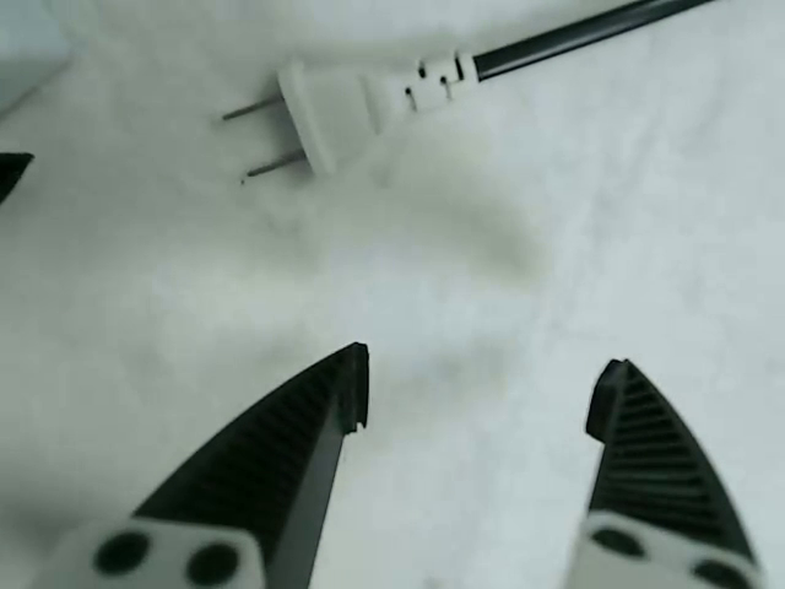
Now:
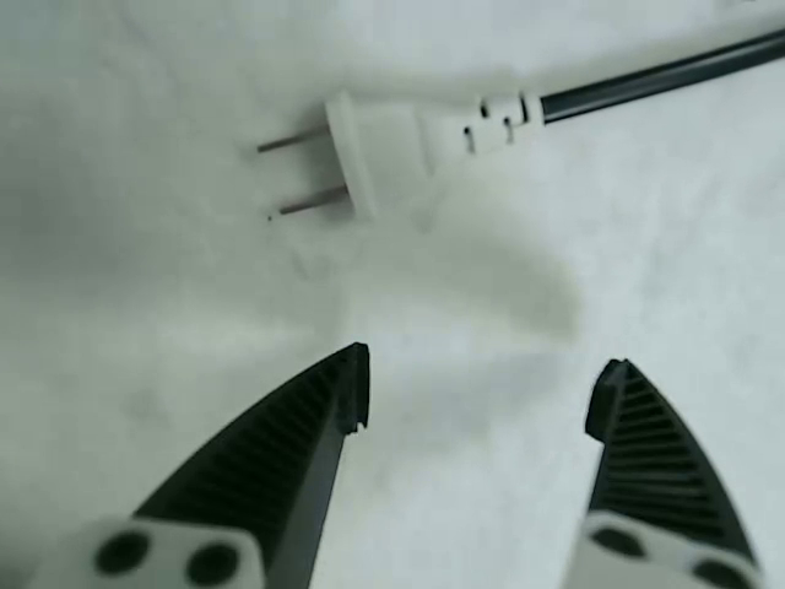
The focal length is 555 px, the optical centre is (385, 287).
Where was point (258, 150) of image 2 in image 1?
[223, 119]
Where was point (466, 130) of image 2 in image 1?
[407, 91]
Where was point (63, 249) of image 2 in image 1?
[65, 219]
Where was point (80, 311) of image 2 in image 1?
[85, 274]
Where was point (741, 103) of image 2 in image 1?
[673, 48]
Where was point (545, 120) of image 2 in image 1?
[479, 78]
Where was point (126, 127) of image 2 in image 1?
[108, 105]
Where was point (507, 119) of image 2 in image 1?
[443, 78]
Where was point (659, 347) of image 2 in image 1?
[612, 289]
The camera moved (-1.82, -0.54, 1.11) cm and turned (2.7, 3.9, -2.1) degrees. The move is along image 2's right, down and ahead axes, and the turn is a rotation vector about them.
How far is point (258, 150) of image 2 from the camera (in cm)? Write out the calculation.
In image 1: (223, 119)
Lens distortion: small
With the camera's turn undone = (223, 119) rotated by (-2.7, -3.9, 2.1) degrees = (190, 137)
Shift in x = 190 − 258 = -68 px
Pixels from centre = 190 − 385 = -195 px
Depth = (focal length × move right − pixels from centre × move ahead) / shift = (555 × (-1.82) − (-195) × 1.11) / (-68) = (-1010.1 − (-216.45)) / (-68) = -793.65 / (-68) = 11.7 cm
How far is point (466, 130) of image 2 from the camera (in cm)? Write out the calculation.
In image 1: (407, 91)
Lens distortion: small
With the camera's turn undone = (407, 91) rotated by (-2.7, -3.9, 2.1) degrees = (376, 120)
Shift in x = 376 − 466 = -90 px
Pixels from centre = 376 − 385 = -9 px
Depth = (focal length × move right − pixels from centre × move ahead) / shift = (555 × (-1.82) − (-9) × 1.11) / (-90) = (-1010.1 − (-9.99)) / (-90) = -1000.11 / (-90) = 11.1 cm
